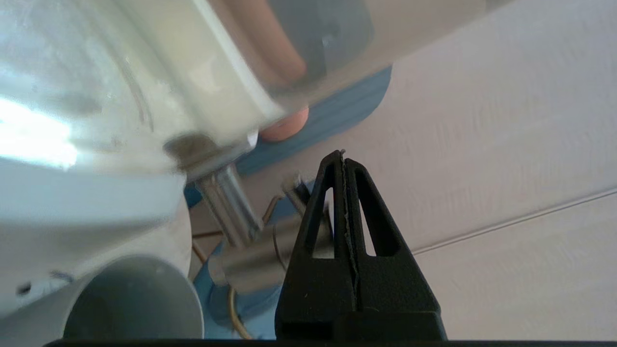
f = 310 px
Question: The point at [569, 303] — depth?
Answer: 103 cm.

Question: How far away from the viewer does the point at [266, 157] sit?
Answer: 110 cm.

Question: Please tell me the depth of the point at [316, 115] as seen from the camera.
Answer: 101 cm.

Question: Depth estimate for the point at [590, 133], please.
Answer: 86 cm.

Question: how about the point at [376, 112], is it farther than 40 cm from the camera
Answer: Yep.

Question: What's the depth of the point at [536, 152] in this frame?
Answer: 90 cm.

